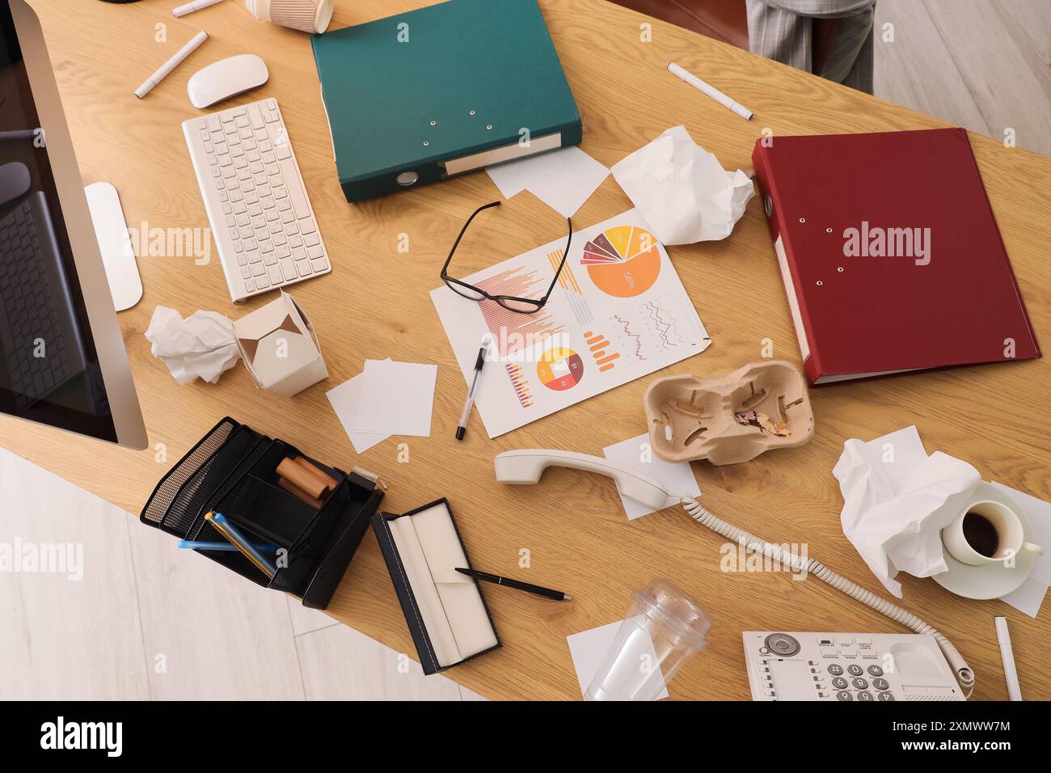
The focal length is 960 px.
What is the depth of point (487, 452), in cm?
123.2
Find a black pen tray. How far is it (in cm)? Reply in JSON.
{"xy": [263, 511], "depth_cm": 112.9}
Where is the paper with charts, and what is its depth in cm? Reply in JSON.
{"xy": [574, 325], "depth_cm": 126.8}
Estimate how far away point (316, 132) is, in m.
1.38
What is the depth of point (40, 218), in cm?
111.9
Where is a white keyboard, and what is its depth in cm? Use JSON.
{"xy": [255, 198], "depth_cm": 134.4}
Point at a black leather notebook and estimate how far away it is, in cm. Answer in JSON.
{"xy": [435, 585], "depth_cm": 116.8}
